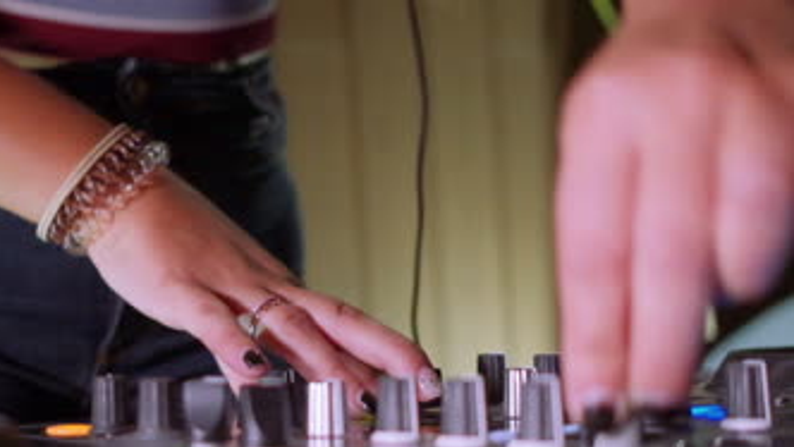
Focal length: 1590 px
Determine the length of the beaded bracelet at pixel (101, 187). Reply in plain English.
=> Tip to tip, the beaded bracelet at pixel (101, 187) measures about 6.3 cm.
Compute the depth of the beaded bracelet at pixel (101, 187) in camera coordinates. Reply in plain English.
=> Looking through the camera, the beaded bracelet at pixel (101, 187) is about 69.9 cm away.
